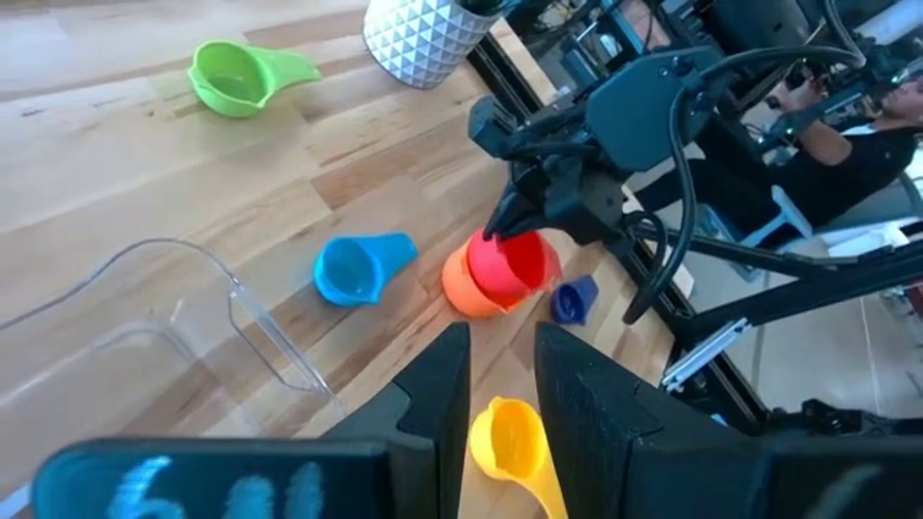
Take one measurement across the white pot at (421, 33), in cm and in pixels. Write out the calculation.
True size ≈ 13.6 cm
Edges: (367, 43), (476, 43)
Size in pixels = 476 − 367 = 109 px
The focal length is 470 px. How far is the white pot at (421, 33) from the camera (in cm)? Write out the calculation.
Depth = focal length × true size / size in pixels = 470 × 13.6 / 109 = 58.6 cm
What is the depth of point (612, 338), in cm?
65.7
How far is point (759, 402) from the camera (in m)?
0.807
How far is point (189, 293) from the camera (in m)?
0.350
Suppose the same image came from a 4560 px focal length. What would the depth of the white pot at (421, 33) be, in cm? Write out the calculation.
Depth = focal length × true size / size in pixels = 4560 × 13.6 / 109 = 569.0 cm
